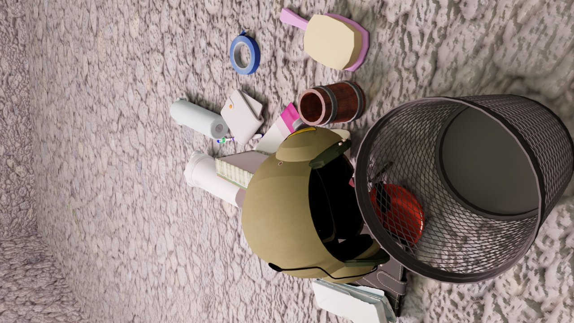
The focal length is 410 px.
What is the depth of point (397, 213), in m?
0.741
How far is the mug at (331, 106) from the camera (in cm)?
78.0
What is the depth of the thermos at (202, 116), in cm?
113.7
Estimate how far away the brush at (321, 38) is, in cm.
80.2
